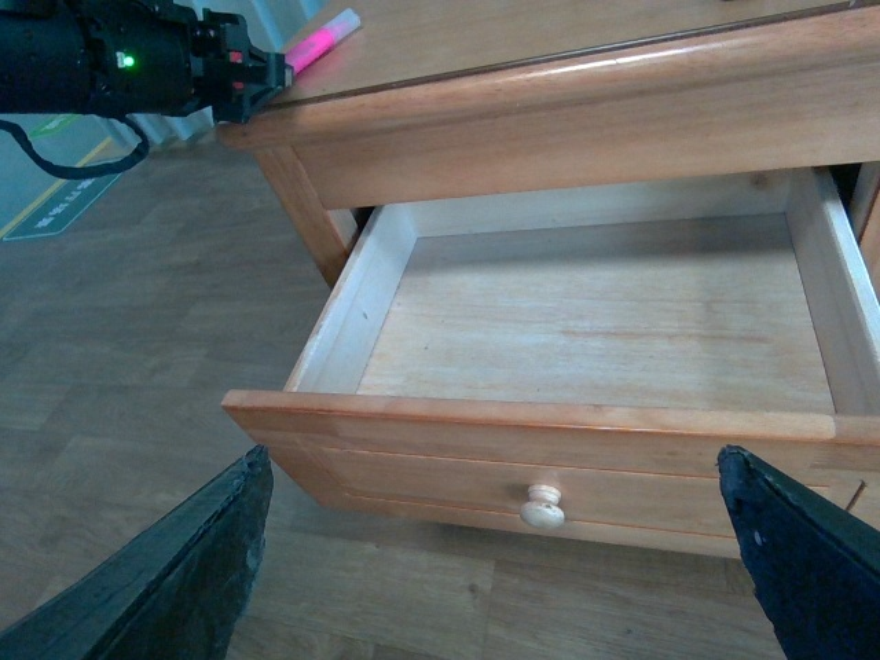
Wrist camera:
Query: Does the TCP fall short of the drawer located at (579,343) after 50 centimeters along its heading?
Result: nope
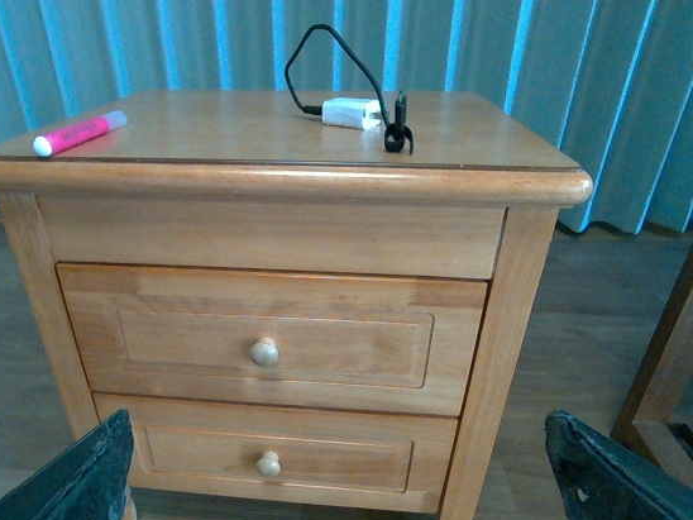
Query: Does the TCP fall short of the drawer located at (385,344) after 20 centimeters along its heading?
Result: yep
